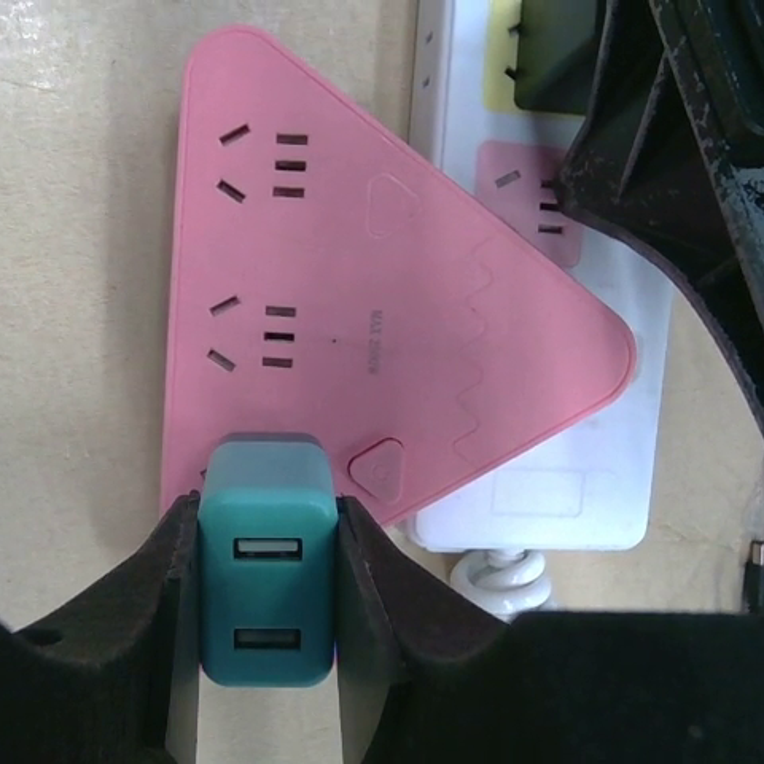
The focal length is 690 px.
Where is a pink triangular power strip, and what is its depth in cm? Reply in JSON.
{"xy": [382, 330], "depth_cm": 16.8}
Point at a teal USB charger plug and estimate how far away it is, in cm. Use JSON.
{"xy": [269, 502], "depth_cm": 12.4}
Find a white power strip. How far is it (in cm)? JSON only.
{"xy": [564, 500], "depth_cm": 22.1}
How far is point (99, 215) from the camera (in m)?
0.194
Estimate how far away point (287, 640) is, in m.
0.127
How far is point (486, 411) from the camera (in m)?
0.171
